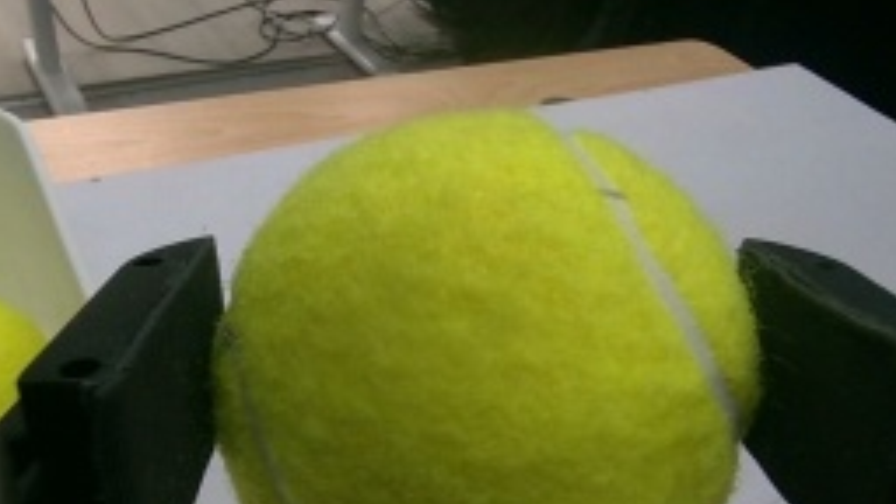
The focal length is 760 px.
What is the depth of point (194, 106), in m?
0.487
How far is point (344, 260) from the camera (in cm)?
8.3
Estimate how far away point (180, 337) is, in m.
0.092
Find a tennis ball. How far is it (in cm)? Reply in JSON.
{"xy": [484, 369], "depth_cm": 7.7}
